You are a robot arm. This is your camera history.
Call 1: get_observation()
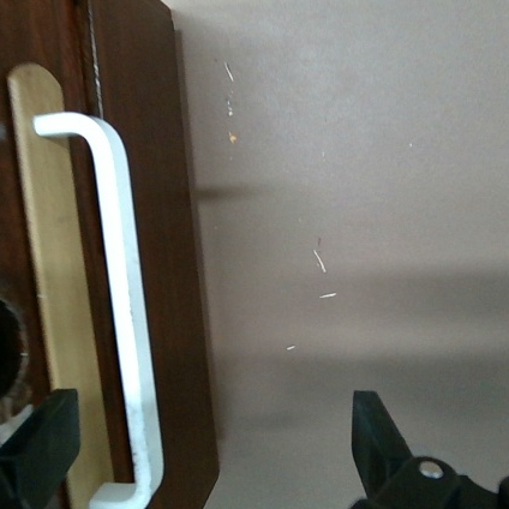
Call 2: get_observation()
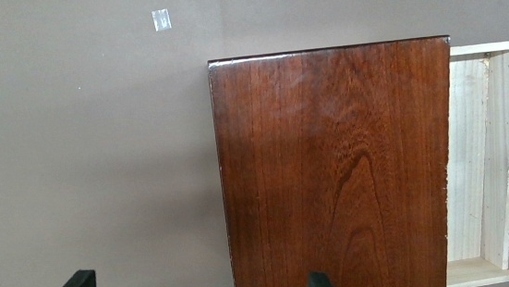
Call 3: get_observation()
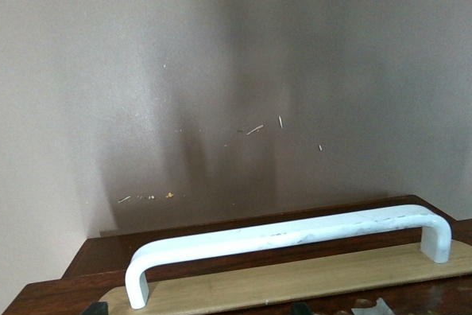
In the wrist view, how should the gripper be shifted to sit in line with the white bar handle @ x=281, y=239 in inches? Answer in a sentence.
To point right at the white bar handle @ x=281, y=239, I need to shift 1.7 inches right and 1.5 inches up.
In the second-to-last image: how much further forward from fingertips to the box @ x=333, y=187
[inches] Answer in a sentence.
Depth-wise, along the approach, the box @ x=333, y=187 lies in front of the fingers by 9.1 inches.
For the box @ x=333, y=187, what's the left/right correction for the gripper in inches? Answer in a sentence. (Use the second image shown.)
The arm's lateral step to align the jaws with the box @ x=333, y=187 is 5.1 inches right.
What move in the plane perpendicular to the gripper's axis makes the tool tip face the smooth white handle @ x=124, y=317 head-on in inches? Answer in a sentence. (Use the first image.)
Centering the claw on the smooth white handle @ x=124, y=317 means moving it 1.4 inches left and 1.0 inches up.
